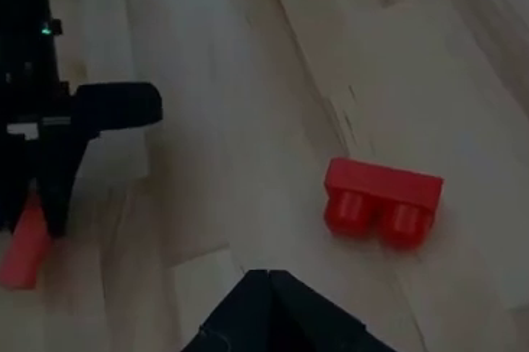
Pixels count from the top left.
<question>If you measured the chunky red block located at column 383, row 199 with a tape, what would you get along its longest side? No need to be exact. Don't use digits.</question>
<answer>six centimetres</answer>
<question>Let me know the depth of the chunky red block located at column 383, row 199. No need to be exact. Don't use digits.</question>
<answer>twenty-seven centimetres</answer>
